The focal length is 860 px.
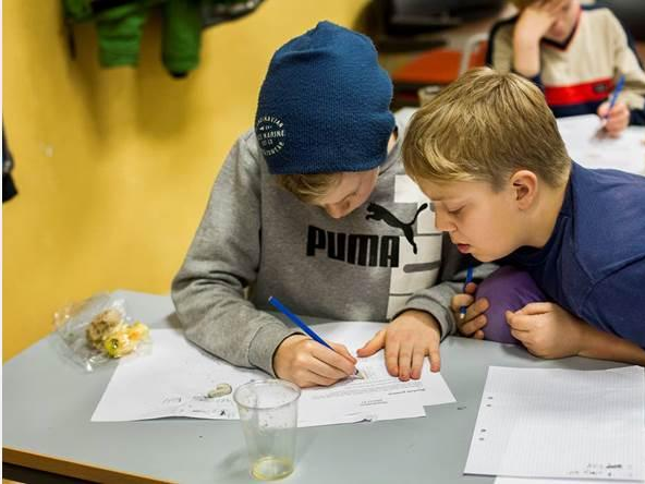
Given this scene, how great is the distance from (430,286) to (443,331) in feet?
0.45

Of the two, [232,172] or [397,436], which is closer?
[397,436]

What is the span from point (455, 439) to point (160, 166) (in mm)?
1916

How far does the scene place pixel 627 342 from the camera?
4.21ft

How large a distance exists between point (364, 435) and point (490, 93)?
20.7 inches

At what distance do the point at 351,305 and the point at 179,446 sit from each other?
0.47 metres

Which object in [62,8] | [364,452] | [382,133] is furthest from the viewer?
[62,8]

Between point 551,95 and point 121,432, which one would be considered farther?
point 551,95

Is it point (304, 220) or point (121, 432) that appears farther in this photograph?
point (304, 220)

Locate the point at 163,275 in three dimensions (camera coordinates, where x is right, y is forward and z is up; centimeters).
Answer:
(-53, 291, -11)

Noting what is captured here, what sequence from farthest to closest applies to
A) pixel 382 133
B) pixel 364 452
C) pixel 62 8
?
pixel 62 8 > pixel 382 133 > pixel 364 452

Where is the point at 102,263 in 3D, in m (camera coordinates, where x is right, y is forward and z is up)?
(-0.65, 2.58, -0.06)

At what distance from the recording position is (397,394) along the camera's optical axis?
1.25 meters

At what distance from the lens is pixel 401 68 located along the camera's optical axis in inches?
160

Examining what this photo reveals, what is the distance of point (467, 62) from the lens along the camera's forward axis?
319cm

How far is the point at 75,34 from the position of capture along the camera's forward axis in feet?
7.70

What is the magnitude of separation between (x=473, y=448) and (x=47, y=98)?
1.62 meters

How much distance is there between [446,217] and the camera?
1.28 m

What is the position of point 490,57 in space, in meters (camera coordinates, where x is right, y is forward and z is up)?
(0.56, 2.84, 0.61)

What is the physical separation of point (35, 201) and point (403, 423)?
143 cm

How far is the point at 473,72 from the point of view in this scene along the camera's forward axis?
133cm

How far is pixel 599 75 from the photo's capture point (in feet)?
8.84

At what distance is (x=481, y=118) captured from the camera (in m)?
1.24
